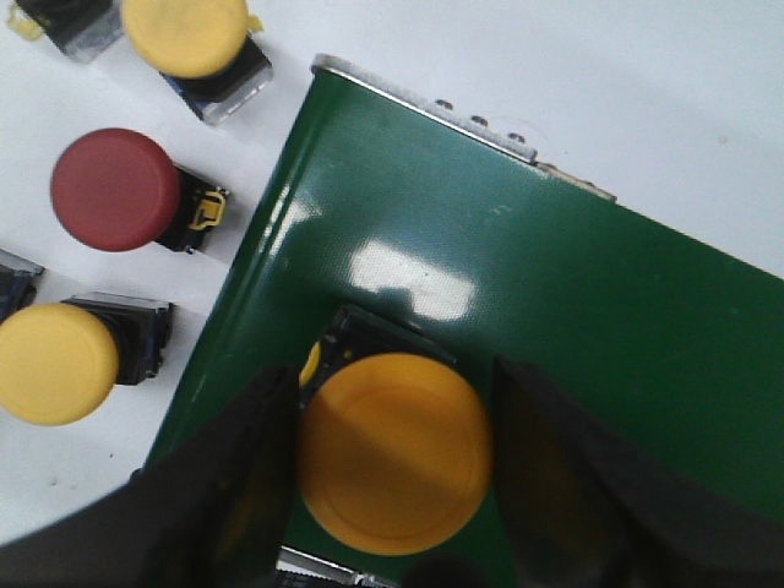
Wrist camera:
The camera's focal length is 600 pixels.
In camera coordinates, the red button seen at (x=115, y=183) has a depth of 18.3 cm.
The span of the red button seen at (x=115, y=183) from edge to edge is 3.7 cm.
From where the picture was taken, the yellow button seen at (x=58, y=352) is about 18.4 cm away.
